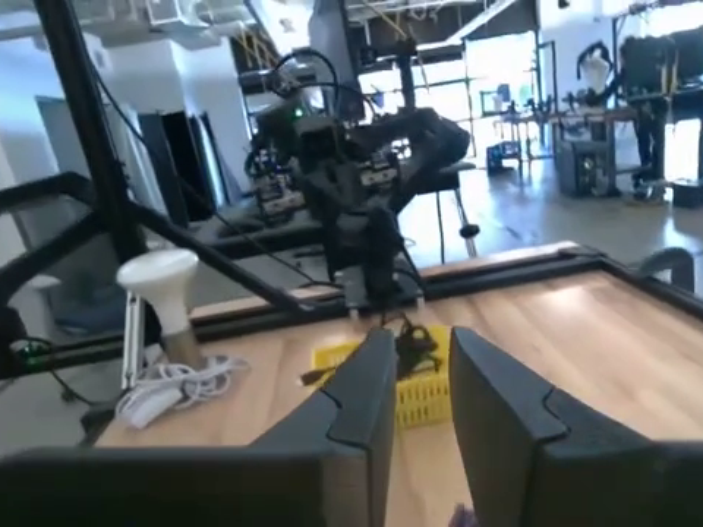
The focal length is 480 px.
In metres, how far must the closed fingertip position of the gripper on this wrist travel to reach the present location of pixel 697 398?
0.454

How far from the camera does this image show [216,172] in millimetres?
5408

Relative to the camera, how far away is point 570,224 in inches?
158.57

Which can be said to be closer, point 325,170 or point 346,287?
point 325,170

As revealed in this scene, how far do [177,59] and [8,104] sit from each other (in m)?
1.638

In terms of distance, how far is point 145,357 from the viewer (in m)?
0.714

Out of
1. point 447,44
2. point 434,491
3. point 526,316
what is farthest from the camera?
point 447,44

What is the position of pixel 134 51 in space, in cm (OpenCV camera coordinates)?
(-217.4, -212.8, 489.6)

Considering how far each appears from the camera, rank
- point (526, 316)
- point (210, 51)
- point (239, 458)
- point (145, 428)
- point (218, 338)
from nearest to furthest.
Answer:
point (239, 458), point (145, 428), point (526, 316), point (218, 338), point (210, 51)

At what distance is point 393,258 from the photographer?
743 mm

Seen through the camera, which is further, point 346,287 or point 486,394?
point 346,287

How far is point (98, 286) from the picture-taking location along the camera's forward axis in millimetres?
2706

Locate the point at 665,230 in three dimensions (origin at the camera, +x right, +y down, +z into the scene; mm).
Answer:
(2387, -251, 3460)

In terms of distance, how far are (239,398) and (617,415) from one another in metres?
0.409

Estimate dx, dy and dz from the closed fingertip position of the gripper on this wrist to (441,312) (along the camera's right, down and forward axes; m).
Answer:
(0.120, 0.055, 0.604)

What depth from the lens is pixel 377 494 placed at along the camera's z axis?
0.197 ft

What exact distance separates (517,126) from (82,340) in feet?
16.484

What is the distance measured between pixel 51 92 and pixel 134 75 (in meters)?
0.933

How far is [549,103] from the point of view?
187.37 inches

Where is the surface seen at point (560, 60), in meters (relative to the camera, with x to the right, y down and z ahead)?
(2.078, -2.017, 4.602)

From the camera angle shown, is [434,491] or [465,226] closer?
[434,491]

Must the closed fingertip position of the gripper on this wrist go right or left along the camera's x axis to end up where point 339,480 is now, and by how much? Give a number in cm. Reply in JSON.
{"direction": "left", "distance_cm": 1.8}

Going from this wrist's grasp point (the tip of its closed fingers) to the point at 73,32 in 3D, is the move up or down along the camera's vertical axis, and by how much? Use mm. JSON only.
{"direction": "up", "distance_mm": 317}

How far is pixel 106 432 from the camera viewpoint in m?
0.560

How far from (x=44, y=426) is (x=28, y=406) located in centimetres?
33.4

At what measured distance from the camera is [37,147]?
4964 millimetres

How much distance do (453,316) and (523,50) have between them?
188.49 inches
